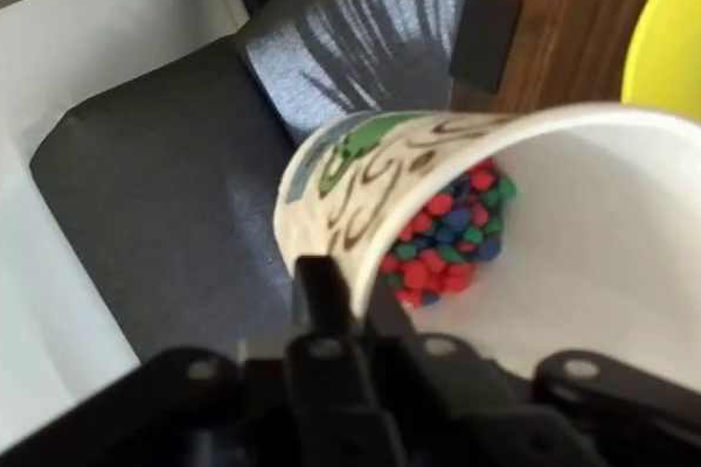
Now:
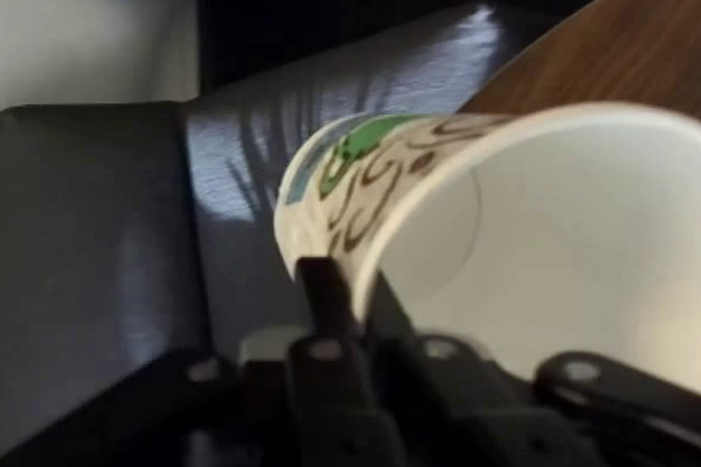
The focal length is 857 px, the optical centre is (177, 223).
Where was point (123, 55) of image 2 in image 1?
[161, 10]
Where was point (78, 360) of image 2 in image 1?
[231, 328]
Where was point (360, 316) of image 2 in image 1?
on the gripper
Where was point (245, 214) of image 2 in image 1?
[339, 119]
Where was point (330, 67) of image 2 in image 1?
out of view
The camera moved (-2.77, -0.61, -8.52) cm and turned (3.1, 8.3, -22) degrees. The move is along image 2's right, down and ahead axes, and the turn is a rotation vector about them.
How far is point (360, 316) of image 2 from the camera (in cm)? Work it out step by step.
In image 1: it moves with the camera, so can't triangulate
Depth by eye ≈ 14.5 cm
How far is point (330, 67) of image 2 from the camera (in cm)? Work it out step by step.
In image 1: out of view, so can't triangulate
Depth by eye ≈ 138.2 cm
